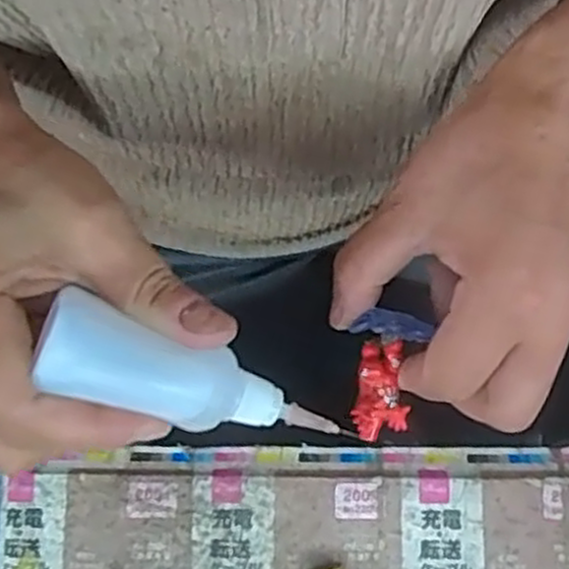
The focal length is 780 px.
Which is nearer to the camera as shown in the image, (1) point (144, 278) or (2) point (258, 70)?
(1) point (144, 278)

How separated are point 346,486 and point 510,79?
0.192 metres

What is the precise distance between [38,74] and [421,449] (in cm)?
26.6

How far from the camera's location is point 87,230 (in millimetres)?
247

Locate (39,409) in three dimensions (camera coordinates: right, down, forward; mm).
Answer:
(-70, 36, 224)

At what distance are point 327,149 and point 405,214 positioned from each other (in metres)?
0.103

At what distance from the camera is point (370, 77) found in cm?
32.2

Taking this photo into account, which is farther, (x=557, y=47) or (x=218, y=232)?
(x=218, y=232)

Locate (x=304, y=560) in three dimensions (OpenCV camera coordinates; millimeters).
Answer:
(9, 127, 353)

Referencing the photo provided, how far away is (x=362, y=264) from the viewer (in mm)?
293

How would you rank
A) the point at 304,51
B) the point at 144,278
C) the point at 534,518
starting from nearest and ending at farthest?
the point at 144,278
the point at 304,51
the point at 534,518

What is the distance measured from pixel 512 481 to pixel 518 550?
31 mm

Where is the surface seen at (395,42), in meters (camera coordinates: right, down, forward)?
(0.042, -0.091, 0.296)

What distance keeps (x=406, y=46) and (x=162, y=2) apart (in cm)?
9.1

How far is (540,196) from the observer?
0.261 m

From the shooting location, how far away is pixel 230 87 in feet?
1.103

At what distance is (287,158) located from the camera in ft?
1.261

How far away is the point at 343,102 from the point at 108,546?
0.226m

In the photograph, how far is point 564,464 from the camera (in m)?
0.364

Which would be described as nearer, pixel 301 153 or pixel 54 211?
pixel 54 211

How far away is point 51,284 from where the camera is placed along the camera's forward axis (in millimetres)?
251

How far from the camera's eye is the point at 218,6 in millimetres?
280

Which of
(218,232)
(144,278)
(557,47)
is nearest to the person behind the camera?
(144,278)
